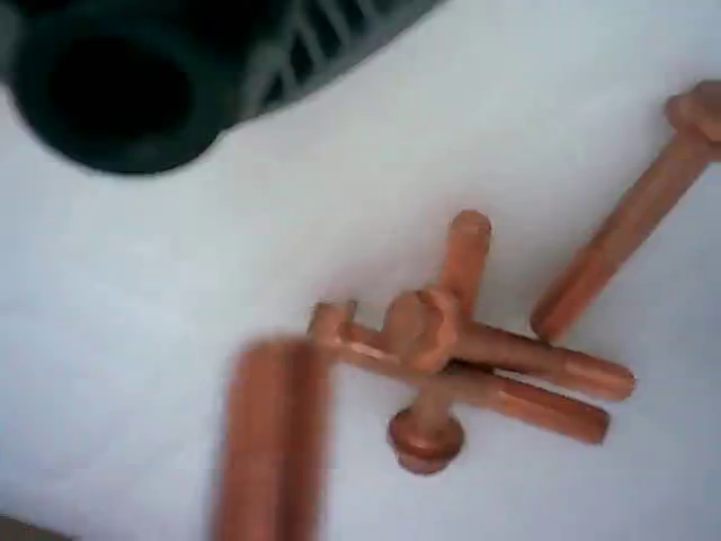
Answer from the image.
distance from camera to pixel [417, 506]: 18.4 cm
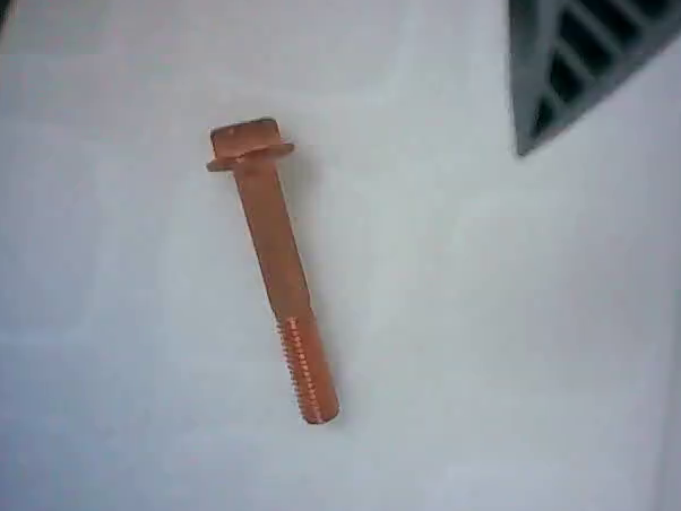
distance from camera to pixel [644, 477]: 23.6 cm
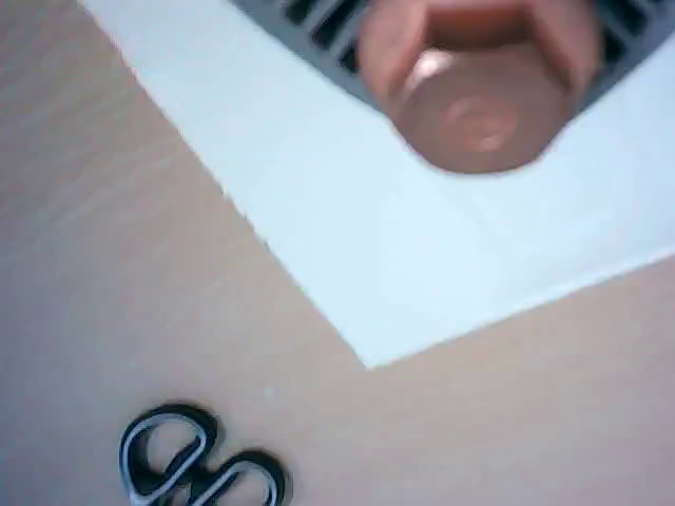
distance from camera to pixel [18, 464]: 25.9 cm
